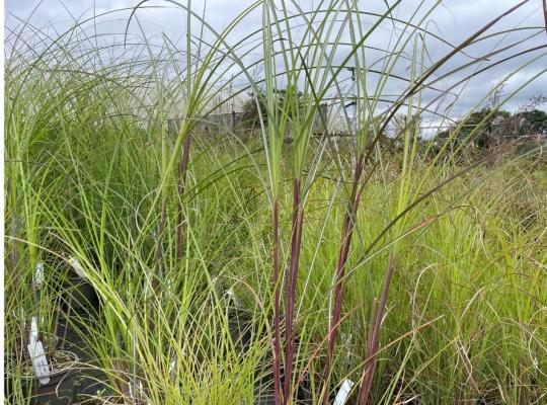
How much more depth does the surface at x=88, y=143 have than the plant label tag at x=40, y=361, in m?
0.78

Quick check: how far is the plant label tag at x=40, y=361 from the surface at x=439, y=301, in m?
1.08

Between the surface at x=319, y=272 and the maroon stem at x=180, y=194, what's closest to the camera?
maroon stem at x=180, y=194

Tell me the distance between the camera and the surface at x=140, y=170. In m, please.
2.88

Estimate how far from the lens the surface at x=439, y=301 is. In m, please.
2.29

Checking: how far is the maroon stem at x=180, y=194 from the surface at x=319, y=272, in m?
0.64

Tell me how far it is between the surface at x=140, y=170 and the surface at x=88, y=143. In m, please.
0.29

